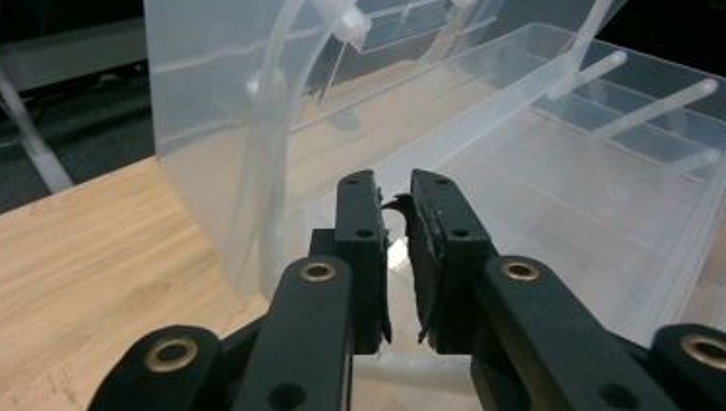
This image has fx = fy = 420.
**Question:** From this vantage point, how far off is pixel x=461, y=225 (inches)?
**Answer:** 3.4 inches

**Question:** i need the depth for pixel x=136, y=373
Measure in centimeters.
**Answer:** 5.5 centimeters

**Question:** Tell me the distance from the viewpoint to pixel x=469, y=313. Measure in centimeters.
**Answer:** 8.3 centimeters

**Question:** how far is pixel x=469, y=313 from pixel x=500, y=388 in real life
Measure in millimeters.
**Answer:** 16 millimeters

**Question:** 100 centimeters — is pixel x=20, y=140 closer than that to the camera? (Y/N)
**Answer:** N

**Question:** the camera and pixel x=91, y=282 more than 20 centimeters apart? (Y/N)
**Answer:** Y

